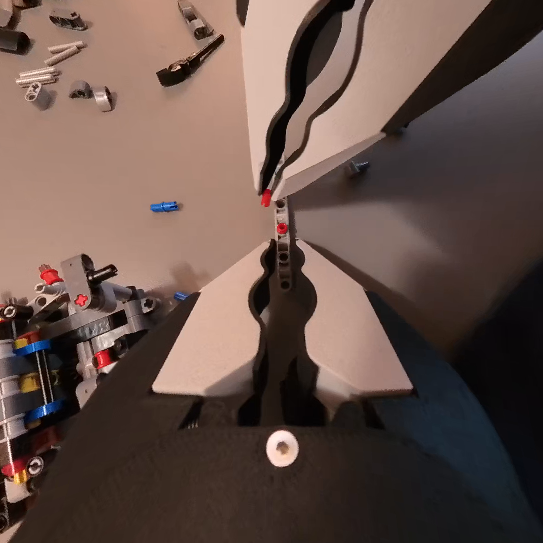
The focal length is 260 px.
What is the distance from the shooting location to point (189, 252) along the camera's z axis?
0.157 m

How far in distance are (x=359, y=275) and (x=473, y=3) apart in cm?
11.2

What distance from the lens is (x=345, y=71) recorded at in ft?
0.592

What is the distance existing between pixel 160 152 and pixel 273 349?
0.143 meters

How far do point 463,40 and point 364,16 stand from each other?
0.027m

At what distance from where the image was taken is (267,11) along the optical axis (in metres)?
0.080

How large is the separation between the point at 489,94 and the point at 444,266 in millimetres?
131

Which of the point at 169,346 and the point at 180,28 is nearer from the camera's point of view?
the point at 169,346

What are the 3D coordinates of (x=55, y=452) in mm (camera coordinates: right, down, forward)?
(-93, 79, 119)

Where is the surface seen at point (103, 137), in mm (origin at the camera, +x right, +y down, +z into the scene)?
(-110, -88, 176)

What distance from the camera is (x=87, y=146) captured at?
0.574ft

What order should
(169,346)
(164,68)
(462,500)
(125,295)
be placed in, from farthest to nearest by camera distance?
(164,68) → (125,295) → (169,346) → (462,500)

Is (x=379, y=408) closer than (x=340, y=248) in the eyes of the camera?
Yes

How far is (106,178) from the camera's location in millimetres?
170

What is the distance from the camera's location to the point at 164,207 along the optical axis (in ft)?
0.519

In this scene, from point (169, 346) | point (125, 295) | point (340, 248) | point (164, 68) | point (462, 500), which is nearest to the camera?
point (462, 500)

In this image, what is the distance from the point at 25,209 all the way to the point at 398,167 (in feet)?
0.770

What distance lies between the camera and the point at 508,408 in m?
0.108

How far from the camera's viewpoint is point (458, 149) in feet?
0.537

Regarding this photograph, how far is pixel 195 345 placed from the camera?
7.6 cm

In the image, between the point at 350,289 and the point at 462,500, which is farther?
the point at 350,289

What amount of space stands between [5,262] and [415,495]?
0.716ft

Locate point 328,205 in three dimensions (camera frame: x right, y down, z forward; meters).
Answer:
(0.037, -0.041, 0.160)
